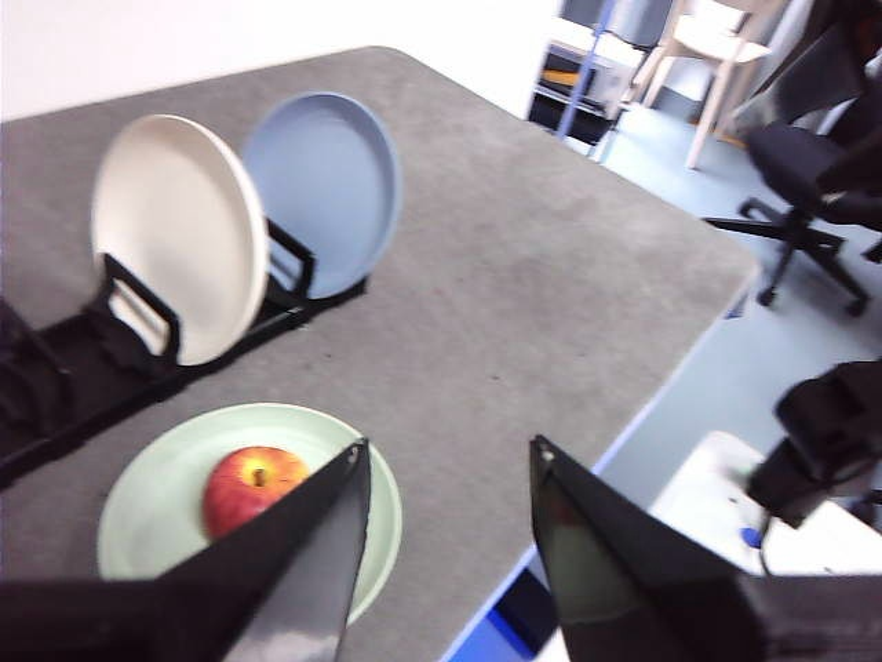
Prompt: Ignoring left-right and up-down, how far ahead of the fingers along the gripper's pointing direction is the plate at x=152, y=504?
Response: Roughly 26.6 centimetres

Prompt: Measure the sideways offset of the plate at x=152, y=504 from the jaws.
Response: Left by 21.5 centimetres

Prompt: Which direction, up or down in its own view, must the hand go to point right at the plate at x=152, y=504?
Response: Down

